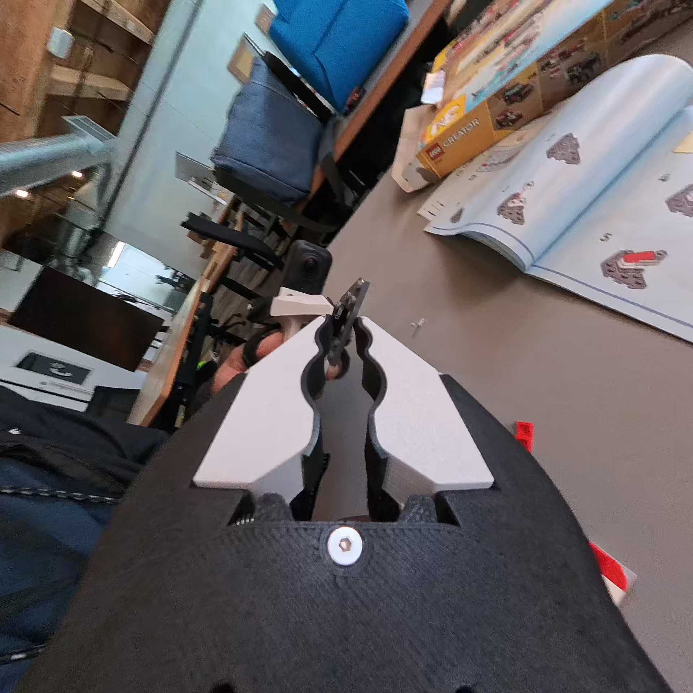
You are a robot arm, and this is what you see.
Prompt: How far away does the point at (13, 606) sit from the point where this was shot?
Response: 0.2 m

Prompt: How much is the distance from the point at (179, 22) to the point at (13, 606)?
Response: 7.0 m

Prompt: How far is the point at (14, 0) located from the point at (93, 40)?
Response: 1.7 m

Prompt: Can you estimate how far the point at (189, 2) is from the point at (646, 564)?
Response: 7.2 m

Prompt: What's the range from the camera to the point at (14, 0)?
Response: 2.7 m

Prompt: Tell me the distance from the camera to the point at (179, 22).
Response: 4.4 m

